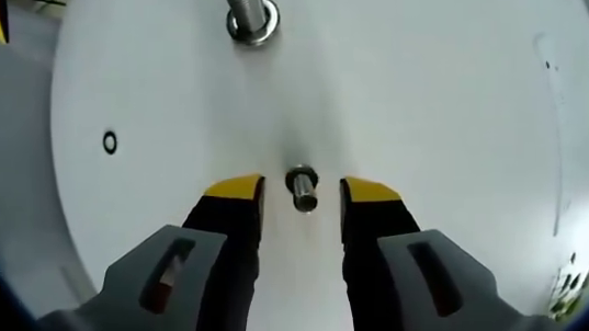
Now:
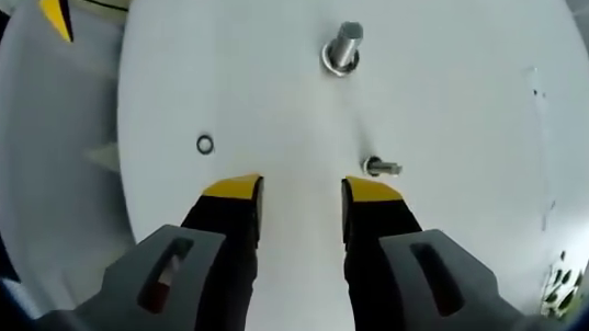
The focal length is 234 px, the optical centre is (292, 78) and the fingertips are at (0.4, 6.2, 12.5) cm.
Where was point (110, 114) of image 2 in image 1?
[47, 113]
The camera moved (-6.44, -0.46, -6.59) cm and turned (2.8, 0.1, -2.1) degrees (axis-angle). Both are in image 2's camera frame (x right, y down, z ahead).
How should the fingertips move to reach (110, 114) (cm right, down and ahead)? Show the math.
Same point in image 1: (47, 113)
Lens distortion: too large to triangulate
Estimated depth ≈ 21.8 cm
Right of the camera ≈ -22.1 cm
Down from the camera ≈ 4.4 cm
Offset = (right, down, depth) - fingertips = (-22.1, 4.4, 21.8) - (0.4, 6.2, 12.5) = (-22.5, -1.8, 9.3) cm
Between the fingers? no
